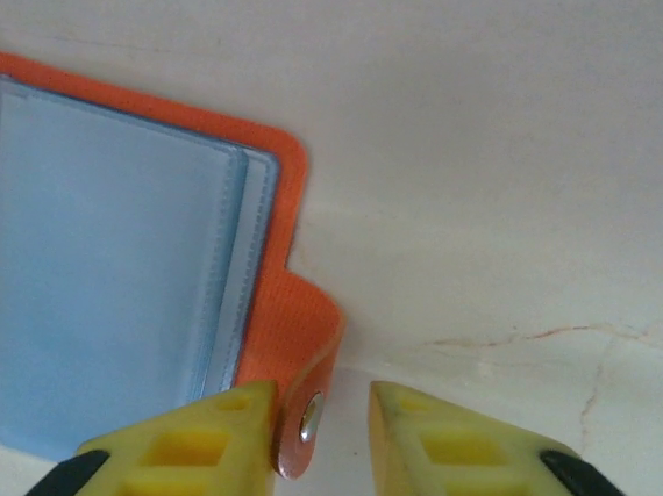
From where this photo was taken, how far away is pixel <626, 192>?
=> Estimated at 9.0cm.
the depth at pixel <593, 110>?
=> It's 8.6cm away.
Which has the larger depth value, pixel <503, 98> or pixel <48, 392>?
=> Farther: pixel <48, 392>
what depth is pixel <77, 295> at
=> Somewhere near 11.3cm.
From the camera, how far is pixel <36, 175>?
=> About 10.7cm.
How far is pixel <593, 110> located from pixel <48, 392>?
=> That's roughly 14.8cm.
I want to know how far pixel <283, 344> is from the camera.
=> It's about 10.7cm away.
